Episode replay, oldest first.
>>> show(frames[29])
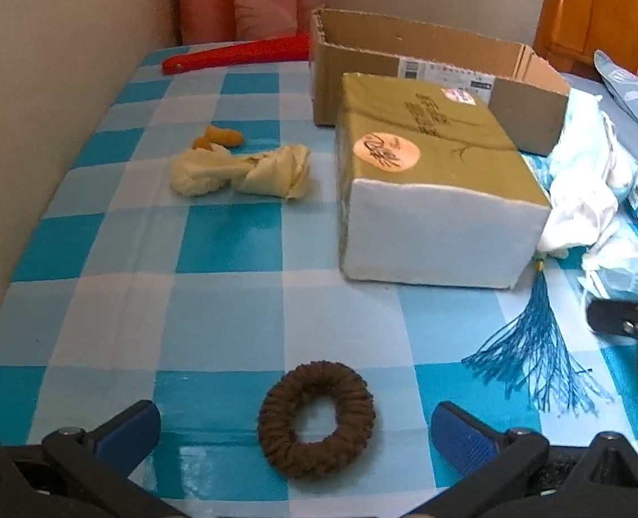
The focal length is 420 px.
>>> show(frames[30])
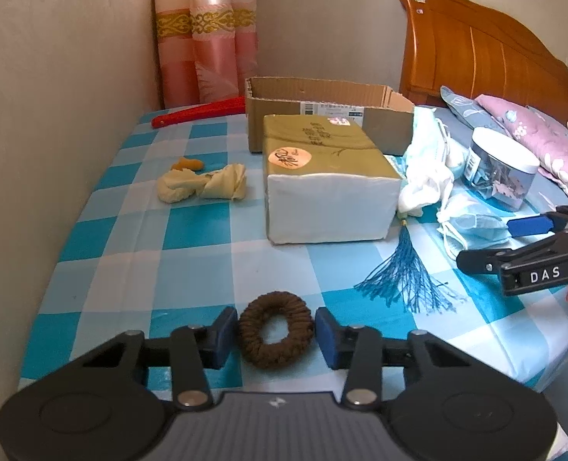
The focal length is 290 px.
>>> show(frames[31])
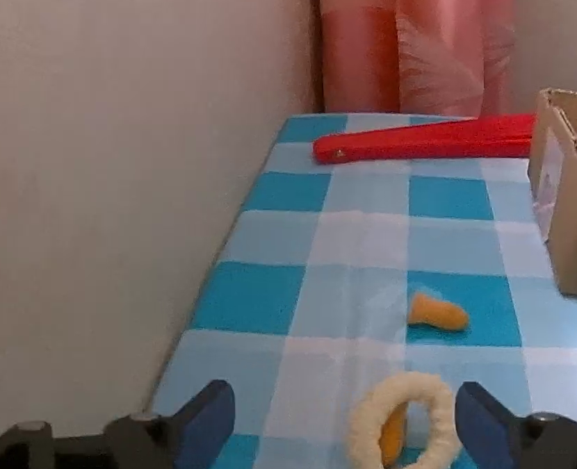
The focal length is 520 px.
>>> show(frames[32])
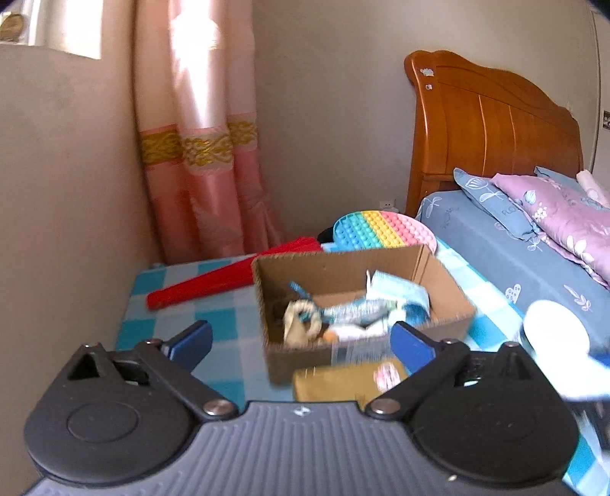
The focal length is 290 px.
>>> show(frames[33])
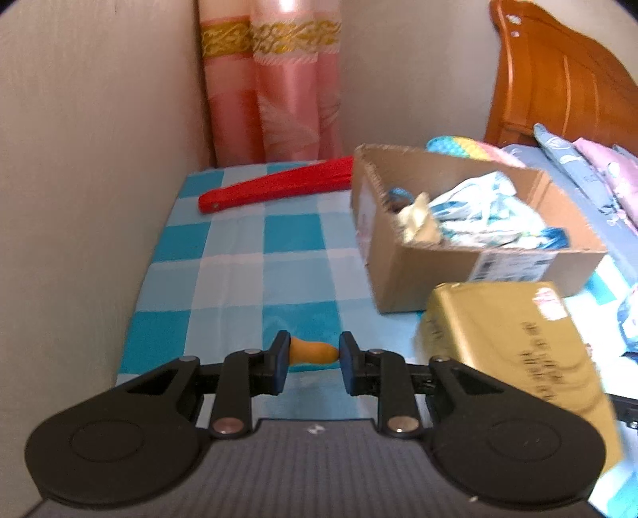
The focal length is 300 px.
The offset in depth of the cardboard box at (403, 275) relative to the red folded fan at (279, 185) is -14 cm.
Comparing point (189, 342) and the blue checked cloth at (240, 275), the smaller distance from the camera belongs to point (189, 342).
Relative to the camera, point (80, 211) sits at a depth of 14 cm.
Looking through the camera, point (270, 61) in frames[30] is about 103 cm away.
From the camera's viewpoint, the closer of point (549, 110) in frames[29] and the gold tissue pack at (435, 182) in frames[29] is the gold tissue pack at (435, 182) in frames[29].
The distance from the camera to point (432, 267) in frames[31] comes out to 27 cm.
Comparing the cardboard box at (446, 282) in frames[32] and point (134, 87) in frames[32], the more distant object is point (134, 87) in frames[32].
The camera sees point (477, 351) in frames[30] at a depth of 14 cm.
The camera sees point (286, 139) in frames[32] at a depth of 101 cm.
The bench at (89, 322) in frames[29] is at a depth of 18 cm.
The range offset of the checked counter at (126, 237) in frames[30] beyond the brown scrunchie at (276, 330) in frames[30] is 6 cm.
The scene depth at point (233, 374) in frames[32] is 27 cm.
